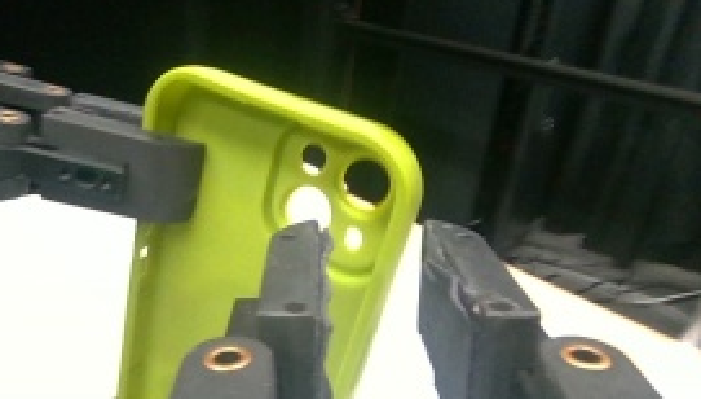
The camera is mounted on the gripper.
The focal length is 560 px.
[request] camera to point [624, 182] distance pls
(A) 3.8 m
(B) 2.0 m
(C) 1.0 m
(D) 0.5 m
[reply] (B) 2.0 m
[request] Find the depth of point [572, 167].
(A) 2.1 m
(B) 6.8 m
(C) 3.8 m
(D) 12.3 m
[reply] (A) 2.1 m
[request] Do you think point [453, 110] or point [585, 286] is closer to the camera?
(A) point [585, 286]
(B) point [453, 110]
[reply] (B) point [453, 110]
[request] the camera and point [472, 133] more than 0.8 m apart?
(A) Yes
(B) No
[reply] (A) Yes
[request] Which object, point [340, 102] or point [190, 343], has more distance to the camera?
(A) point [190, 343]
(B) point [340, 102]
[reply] (B) point [340, 102]
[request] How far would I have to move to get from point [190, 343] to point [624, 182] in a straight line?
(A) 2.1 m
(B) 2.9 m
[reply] (A) 2.1 m
